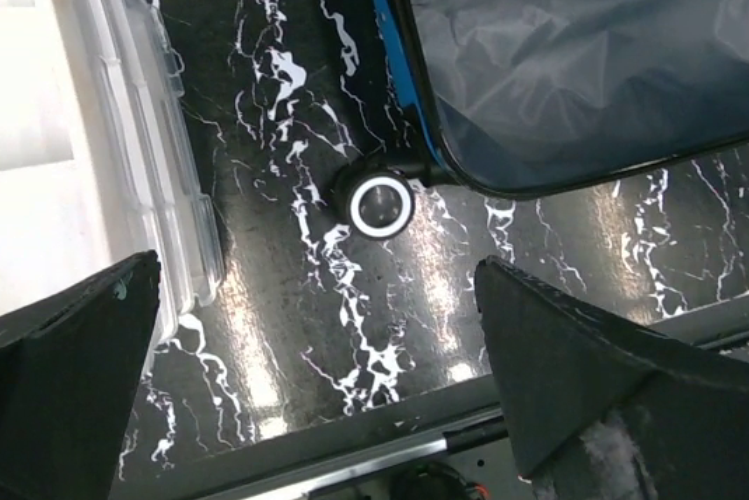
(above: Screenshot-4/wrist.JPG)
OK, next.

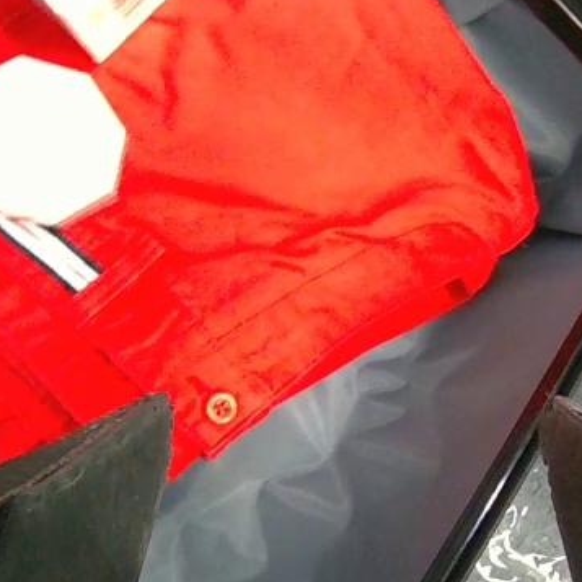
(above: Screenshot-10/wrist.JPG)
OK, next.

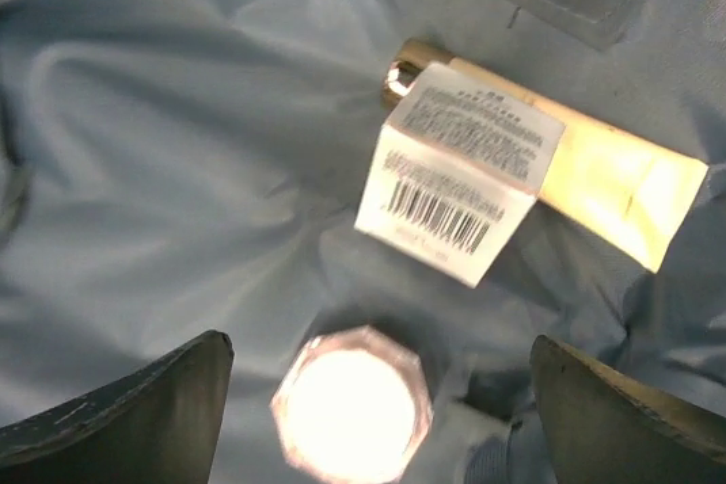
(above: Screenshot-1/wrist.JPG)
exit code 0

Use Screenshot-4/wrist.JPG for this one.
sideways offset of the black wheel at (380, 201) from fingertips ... 4.3 cm to the right
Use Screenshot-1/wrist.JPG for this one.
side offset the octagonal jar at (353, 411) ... 1.1 cm to the left
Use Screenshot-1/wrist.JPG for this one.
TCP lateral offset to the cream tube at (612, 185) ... 9.9 cm to the right
